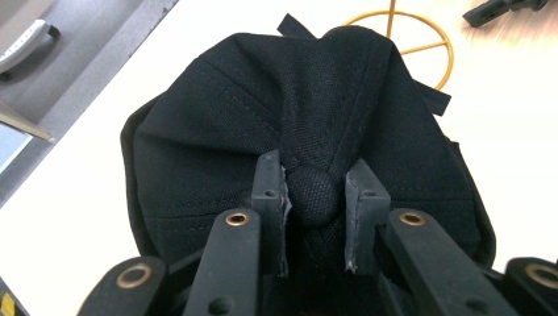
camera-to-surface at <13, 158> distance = 121.5 cm
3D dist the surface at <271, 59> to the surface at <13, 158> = 156.1 cm
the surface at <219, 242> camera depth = 6.5 cm
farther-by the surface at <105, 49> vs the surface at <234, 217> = 133.9 cm
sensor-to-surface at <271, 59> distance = 14.0 cm
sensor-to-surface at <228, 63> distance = 15.4 cm
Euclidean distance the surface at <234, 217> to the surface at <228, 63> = 10.3 cm
